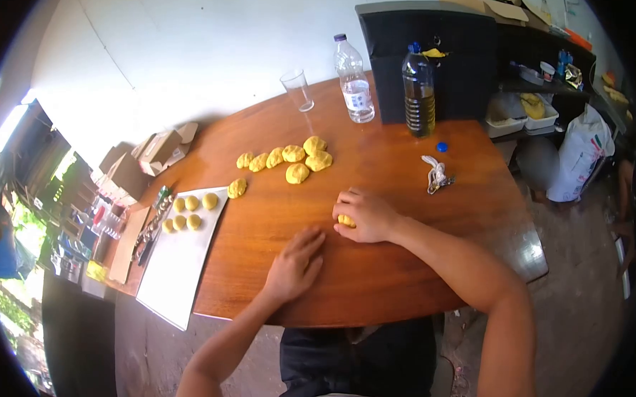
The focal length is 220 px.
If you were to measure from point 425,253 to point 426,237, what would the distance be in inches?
1.06

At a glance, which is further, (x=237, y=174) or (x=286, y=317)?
(x=237, y=174)

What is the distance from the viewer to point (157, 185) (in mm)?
923

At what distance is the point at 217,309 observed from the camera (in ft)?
1.382

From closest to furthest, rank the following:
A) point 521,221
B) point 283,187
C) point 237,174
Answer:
point 521,221
point 283,187
point 237,174

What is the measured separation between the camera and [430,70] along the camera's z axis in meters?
0.381

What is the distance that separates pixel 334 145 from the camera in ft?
1.995

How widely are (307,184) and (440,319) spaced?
1.659 feet

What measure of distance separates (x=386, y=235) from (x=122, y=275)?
3.222ft

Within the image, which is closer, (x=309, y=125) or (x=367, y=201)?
(x=367, y=201)

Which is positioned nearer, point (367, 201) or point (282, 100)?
point (367, 201)

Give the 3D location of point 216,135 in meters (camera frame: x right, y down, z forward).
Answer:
(-0.473, -0.295, 0.919)

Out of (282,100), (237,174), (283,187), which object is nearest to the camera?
(283,187)

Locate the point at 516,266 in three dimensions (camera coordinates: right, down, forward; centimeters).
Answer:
(33.7, 11.3, 24.2)

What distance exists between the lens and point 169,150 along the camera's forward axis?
0.829m

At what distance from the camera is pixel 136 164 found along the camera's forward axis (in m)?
0.933

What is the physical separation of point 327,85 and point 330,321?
837 millimetres

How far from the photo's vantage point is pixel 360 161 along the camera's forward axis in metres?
0.533

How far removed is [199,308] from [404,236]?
1.630ft

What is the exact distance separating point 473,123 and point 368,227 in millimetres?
481

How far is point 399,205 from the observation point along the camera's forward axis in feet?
1.349

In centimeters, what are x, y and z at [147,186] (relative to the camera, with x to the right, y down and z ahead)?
(-94.2, -7.0, 94.3)

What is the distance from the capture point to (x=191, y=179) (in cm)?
81.0
